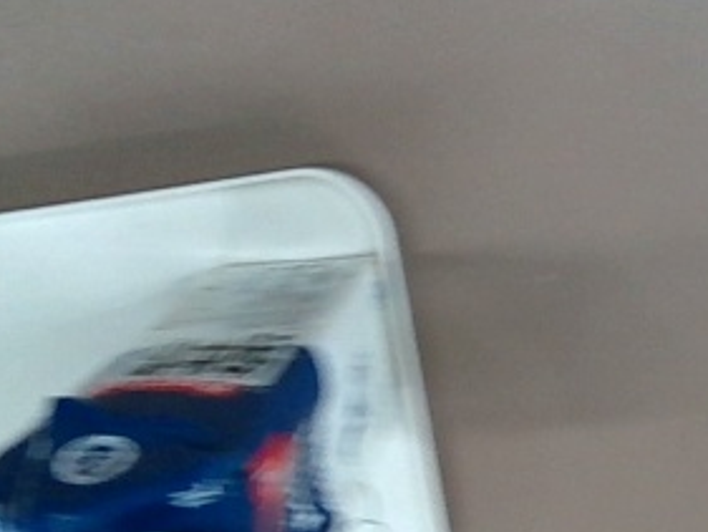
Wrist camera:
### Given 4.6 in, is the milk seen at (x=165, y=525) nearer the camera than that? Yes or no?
No

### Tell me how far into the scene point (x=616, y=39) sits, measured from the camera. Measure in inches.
15.0 in

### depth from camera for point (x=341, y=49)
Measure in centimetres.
40.1 cm

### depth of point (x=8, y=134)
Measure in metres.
0.434 m

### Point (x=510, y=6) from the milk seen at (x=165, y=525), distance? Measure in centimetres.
24.4 cm

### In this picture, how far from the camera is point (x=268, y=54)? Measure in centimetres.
40.6 cm

